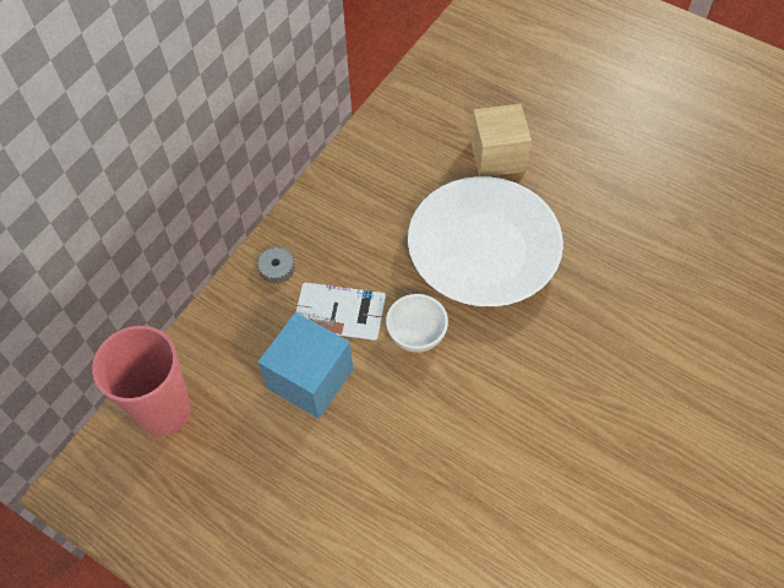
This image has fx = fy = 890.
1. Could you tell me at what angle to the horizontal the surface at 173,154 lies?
90°.
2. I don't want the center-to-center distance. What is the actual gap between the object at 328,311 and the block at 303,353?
0.01 metres.
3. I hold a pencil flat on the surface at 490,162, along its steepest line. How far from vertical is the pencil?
0°.
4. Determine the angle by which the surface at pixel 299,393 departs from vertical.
1°.
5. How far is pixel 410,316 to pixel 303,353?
0.13 metres.
